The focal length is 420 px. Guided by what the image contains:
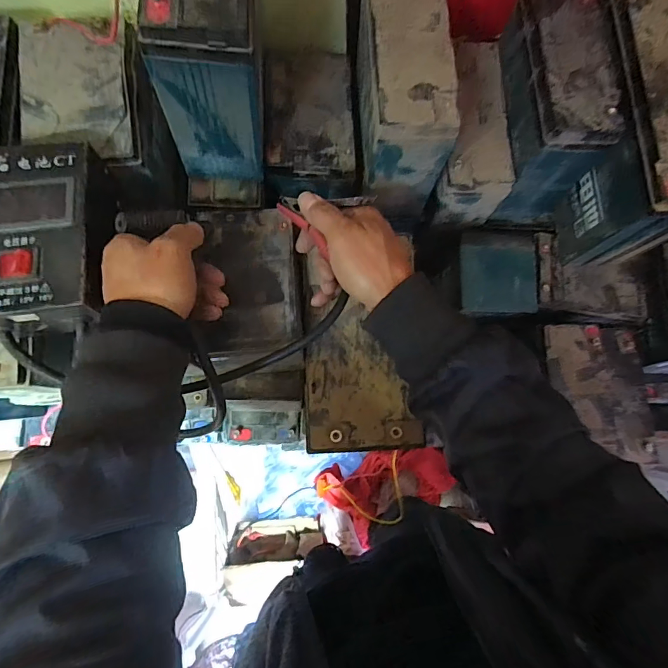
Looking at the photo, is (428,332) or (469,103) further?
(469,103)

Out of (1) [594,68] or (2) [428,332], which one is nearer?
(2) [428,332]

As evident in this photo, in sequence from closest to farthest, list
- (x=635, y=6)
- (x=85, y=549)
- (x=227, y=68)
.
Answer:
1. (x=85, y=549)
2. (x=227, y=68)
3. (x=635, y=6)

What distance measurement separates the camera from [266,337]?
1.280 ft

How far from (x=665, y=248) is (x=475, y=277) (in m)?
0.236

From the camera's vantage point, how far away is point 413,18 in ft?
1.180

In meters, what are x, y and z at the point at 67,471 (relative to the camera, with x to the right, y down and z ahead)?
(-0.139, 0.072, 0.230)

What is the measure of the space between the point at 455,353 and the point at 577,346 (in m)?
0.248

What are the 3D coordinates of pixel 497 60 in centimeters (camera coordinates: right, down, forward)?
(18.0, -30.1, 44.5)

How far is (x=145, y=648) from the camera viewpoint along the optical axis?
0.224m

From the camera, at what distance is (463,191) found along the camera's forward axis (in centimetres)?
43.5

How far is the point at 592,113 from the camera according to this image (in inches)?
14.06

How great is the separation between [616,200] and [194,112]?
399mm

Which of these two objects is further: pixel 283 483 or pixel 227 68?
pixel 283 483

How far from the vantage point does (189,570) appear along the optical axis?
131.1cm

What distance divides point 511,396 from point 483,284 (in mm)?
212

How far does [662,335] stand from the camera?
0.484 meters

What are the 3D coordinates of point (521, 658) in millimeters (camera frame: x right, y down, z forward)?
(115, 198, 254)

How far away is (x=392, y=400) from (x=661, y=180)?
1.002ft

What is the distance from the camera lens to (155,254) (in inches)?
12.38

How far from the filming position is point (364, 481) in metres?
1.284

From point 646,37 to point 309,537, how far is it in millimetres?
1294

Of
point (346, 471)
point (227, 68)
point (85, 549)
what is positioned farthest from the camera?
point (346, 471)
